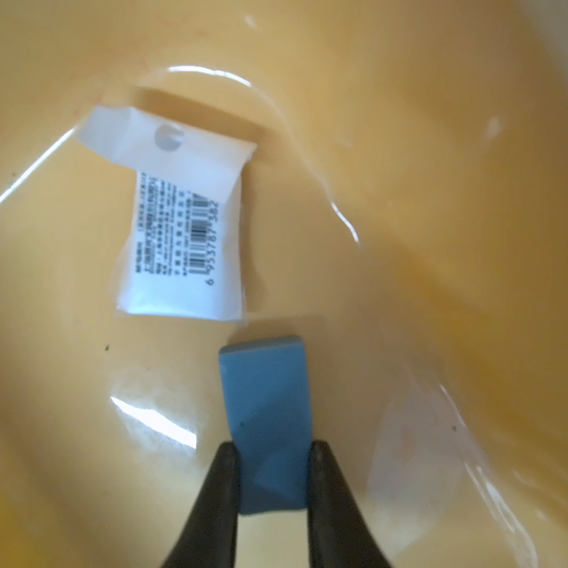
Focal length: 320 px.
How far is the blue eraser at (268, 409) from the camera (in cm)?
8.7
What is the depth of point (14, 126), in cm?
9.0
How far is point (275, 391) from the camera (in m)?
0.091
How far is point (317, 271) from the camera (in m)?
0.098
